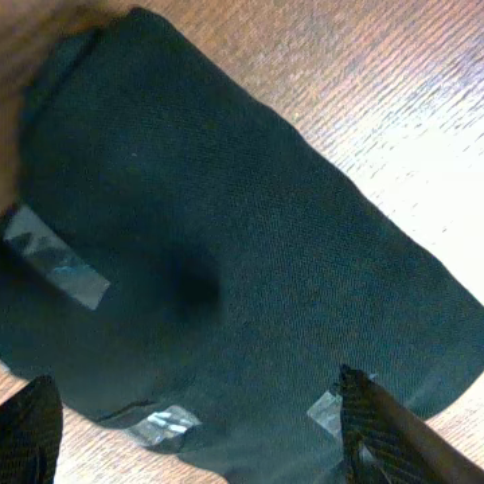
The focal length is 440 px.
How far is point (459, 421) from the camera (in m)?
0.207
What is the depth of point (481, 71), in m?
0.162
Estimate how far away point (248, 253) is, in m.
0.141
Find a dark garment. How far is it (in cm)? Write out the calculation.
Position in the image: (274, 287)
Edge pixels: (92, 420), (316, 154)
Span in pixels = √((316 - 92)² + (420 - 154)²) = 348 px
Actual span ≈ 12.1 cm
Distance from the camera = focal length × actual span / span in pixels = 440 × 12.1 / 348 = 15.3 cm
